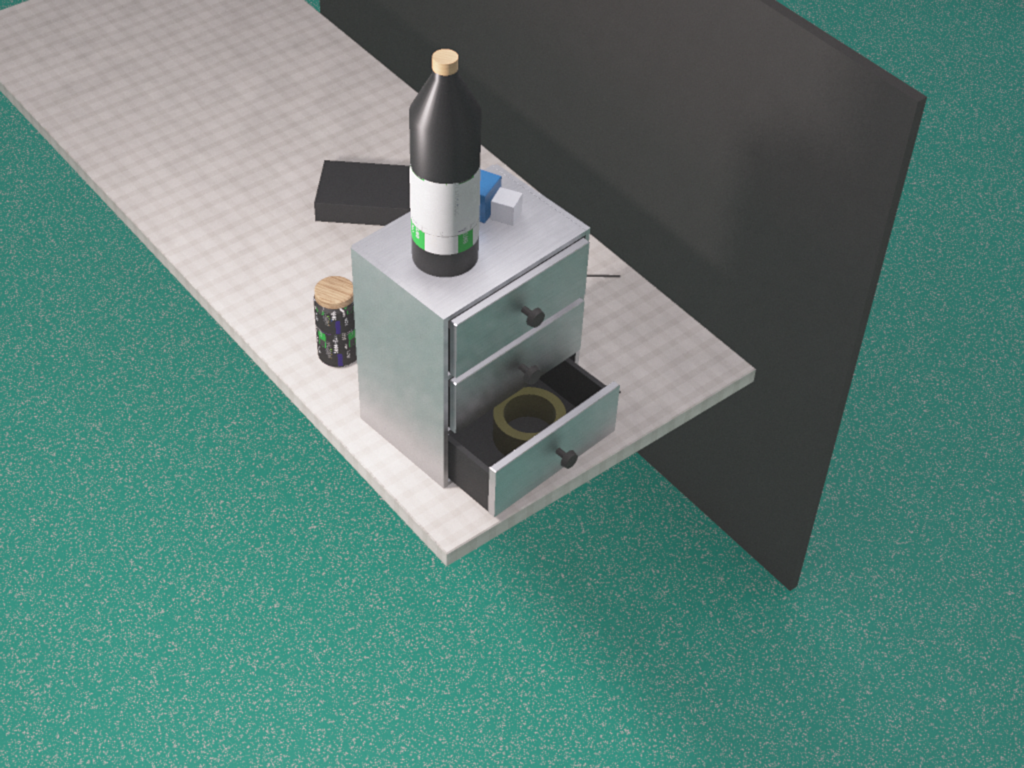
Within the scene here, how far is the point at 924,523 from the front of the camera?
3.203 m

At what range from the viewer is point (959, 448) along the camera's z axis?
10.979 ft

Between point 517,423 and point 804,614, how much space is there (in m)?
0.974

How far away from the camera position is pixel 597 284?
256.0 centimetres

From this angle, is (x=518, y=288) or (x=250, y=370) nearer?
(x=518, y=288)

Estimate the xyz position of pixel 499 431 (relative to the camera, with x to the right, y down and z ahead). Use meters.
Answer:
(-0.018, 0.067, 2.264)

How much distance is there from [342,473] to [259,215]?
758 mm

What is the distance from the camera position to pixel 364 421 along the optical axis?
2.338 m

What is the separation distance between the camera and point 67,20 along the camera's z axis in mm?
3026

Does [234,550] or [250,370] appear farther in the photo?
[250,370]

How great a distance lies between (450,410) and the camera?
2148 mm

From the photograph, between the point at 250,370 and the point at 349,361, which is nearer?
the point at 349,361

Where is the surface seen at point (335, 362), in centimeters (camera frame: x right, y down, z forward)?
(-26.5, -3.2, 239.8)

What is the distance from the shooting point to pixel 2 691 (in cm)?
286.8

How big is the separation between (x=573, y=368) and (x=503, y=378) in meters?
0.165

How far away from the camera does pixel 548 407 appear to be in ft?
7.575

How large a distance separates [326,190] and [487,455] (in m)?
0.614
